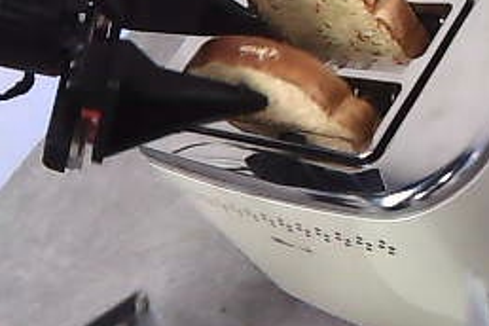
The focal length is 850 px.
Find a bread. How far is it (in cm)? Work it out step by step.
Position in the image: (311, 103)
Edge pixels: (190, 61), (375, 123)
Size in pixels = sqrt((375 - 190)^2 + (123 - 61)^2) = 195 px
Actual size: about 9.9 cm
Distance = focal length * actual size / size in pixels = 850 * 9.9 / 195 = 43.2 cm
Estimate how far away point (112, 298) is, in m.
0.72
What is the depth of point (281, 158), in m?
0.41
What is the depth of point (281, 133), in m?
0.42
